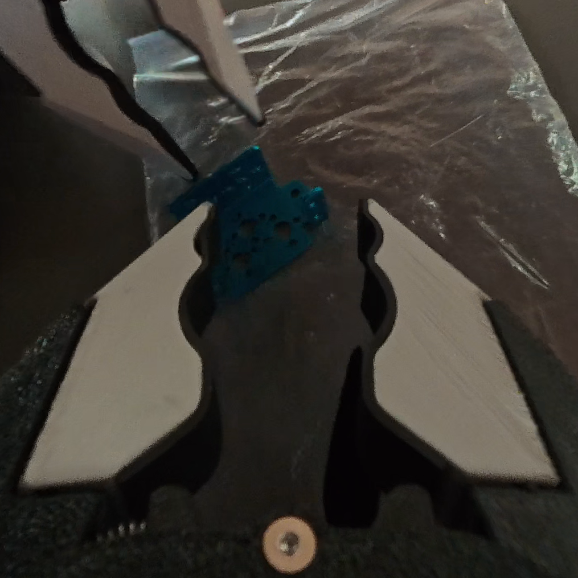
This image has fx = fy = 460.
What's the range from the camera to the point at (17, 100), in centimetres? The point at (17, 100) sits about 23.7 cm away.
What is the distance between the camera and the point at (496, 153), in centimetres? I'd estimate 17.8 cm.
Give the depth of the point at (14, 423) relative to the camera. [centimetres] About 7.2 cm from the camera.
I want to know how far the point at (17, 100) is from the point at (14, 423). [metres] roughly 0.230 m
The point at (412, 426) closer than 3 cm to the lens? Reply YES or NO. NO
